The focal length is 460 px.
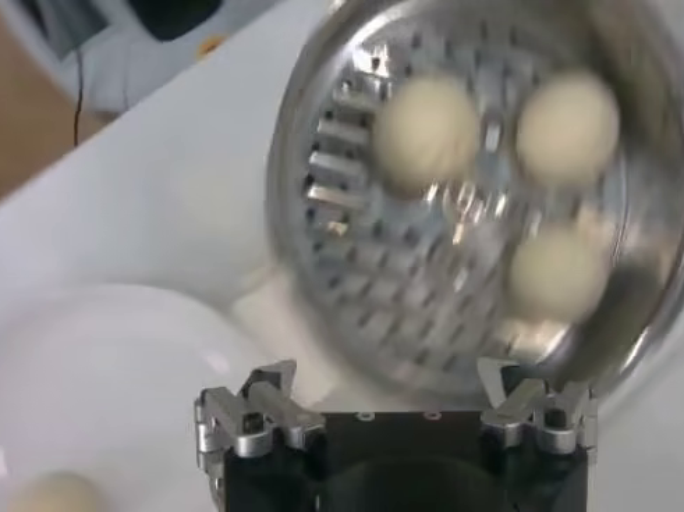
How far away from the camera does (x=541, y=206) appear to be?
1.156 ft

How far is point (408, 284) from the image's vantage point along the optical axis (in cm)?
34.3

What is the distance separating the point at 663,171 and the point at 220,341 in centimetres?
40.3

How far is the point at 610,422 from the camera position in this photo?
20.75 inches

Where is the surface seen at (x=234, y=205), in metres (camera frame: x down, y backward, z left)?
(-0.050, -0.460, 0.105)

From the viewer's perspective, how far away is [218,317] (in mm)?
443

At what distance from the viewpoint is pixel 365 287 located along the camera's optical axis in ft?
1.11

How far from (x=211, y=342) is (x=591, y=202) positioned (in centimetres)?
36.2

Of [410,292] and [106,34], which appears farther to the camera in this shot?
[106,34]

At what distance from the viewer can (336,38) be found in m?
0.30

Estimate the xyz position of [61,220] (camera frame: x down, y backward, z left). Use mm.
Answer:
(-33, -438, 259)

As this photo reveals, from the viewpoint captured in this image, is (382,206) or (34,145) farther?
(34,145)

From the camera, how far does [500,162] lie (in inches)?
13.65

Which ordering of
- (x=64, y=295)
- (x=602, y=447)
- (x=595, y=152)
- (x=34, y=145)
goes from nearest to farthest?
(x=595, y=152) → (x=64, y=295) → (x=602, y=447) → (x=34, y=145)

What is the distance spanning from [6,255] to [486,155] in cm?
43.2

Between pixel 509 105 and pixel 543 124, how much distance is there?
0.04 meters

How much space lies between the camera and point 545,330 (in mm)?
344

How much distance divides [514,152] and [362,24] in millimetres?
146

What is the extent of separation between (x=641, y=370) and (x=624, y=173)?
30.6cm

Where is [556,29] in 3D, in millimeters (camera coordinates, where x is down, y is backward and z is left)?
(-170, -336, -161)

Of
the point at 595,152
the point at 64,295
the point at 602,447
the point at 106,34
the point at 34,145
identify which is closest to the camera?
the point at 595,152

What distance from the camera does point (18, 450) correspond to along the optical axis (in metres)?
0.43

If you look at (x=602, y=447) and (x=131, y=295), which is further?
(x=602, y=447)
